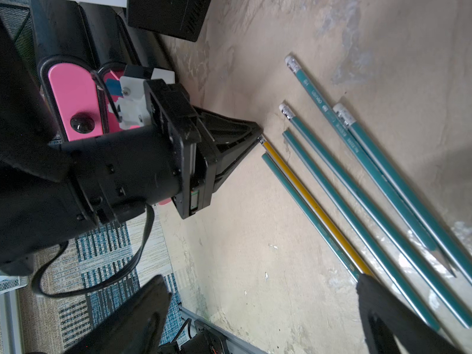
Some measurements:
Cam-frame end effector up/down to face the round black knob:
up
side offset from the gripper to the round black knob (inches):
12 left
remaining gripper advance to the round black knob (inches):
10
